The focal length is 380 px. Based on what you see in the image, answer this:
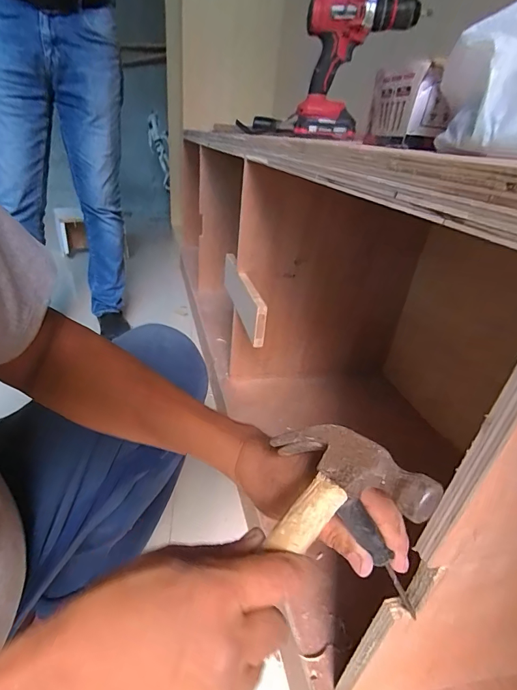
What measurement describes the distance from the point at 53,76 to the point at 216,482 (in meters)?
1.085

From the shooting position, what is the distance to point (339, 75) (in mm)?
861

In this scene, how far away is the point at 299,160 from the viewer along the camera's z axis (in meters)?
0.515

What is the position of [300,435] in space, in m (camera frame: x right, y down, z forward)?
(0.026, 0.067, 0.264)

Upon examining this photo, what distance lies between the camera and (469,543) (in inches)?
10.83

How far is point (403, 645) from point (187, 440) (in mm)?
287

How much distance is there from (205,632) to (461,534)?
0.193 meters

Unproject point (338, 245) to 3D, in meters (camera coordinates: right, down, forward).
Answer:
(0.157, -0.195, 0.859)

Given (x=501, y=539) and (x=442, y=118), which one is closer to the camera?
(x=501, y=539)

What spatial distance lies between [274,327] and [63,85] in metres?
0.826

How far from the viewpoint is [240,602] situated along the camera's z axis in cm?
18.0

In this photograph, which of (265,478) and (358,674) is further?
(358,674)

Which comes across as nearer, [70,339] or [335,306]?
[70,339]

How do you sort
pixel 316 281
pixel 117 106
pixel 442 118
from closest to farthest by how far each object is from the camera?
pixel 442 118 < pixel 316 281 < pixel 117 106

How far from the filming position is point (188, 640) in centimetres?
16.3

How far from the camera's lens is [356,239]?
2.741ft

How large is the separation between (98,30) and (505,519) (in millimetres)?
1263

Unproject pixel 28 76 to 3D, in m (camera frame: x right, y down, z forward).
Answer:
(-0.575, -0.639, 0.950)

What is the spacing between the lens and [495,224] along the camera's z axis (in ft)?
0.783

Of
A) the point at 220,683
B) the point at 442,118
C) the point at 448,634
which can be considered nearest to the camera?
the point at 220,683

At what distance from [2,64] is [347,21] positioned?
0.783m

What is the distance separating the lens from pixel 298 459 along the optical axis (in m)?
0.295

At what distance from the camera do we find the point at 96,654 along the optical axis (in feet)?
0.521
